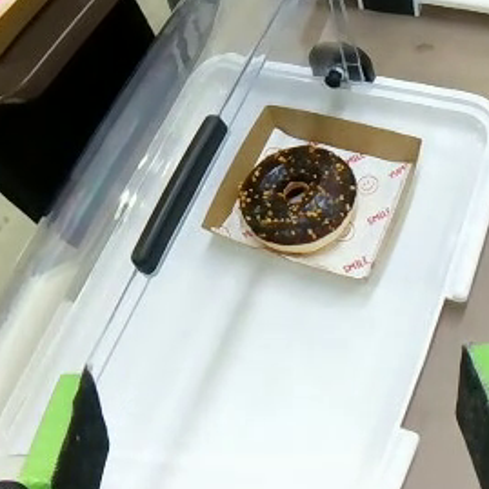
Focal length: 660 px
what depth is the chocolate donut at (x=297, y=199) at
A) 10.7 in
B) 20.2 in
B) 20.2 in
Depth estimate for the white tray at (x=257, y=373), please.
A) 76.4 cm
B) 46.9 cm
B) 46.9 cm
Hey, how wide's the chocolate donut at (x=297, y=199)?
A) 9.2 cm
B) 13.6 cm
A) 9.2 cm
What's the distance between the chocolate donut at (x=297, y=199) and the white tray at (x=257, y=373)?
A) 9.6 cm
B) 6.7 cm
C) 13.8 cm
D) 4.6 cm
C) 13.8 cm
